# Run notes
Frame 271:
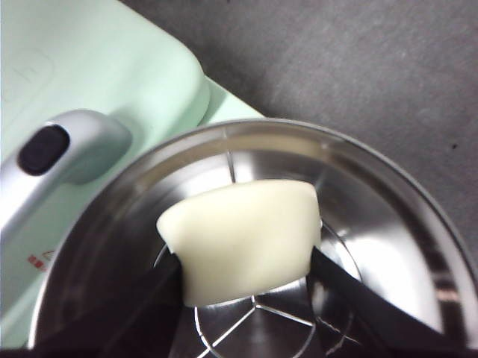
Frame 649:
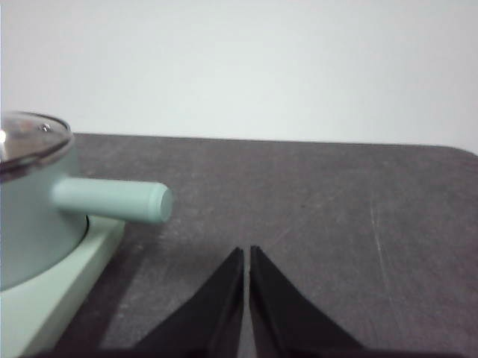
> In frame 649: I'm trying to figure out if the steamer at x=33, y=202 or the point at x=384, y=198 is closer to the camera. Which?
The steamer at x=33, y=202.
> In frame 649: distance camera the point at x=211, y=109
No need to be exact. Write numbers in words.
Seventy-two centimetres.
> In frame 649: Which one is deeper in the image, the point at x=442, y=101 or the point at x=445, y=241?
The point at x=442, y=101.
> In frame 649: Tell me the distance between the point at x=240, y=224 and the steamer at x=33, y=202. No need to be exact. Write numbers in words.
Twenty-four centimetres.
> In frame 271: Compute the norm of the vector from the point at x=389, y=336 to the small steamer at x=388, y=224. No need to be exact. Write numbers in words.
Six centimetres.
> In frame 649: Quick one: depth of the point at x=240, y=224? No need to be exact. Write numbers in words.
Forty-three centimetres.
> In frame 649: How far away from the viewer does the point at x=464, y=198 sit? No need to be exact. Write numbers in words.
Fifty-one centimetres.
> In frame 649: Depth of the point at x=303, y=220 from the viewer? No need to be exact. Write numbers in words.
Forty-four centimetres.
